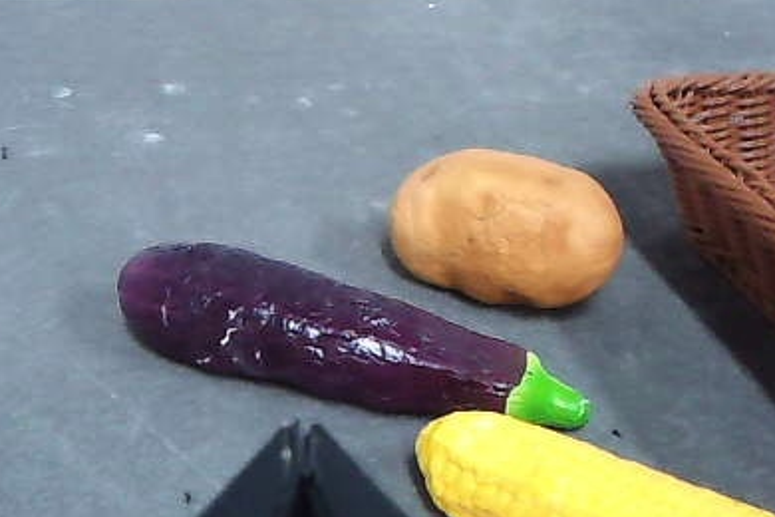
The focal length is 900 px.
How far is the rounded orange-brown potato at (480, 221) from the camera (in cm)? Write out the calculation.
Physical size ≈ 8.9 cm
Endpoints: (395, 200), (618, 256)
Size in the image = √((618 - 395)² + (256 - 200)²) = 230 px
Depth = focal length × physical size / size in the image = 900 × 8.9 / 230 = 34.8 cm
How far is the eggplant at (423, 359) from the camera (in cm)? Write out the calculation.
Physical size ≈ 16.8 cm
Endpoints: (119, 284), (589, 401)
Size in the image = √((589 - 119)² + (401 - 284)²) = 484 px
Depth = focal length × physical size / size in the image = 900 × 16.8 / 484 = 31.2 cm
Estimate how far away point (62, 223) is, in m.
0.410
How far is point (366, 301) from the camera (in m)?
0.312
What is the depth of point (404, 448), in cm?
29.8
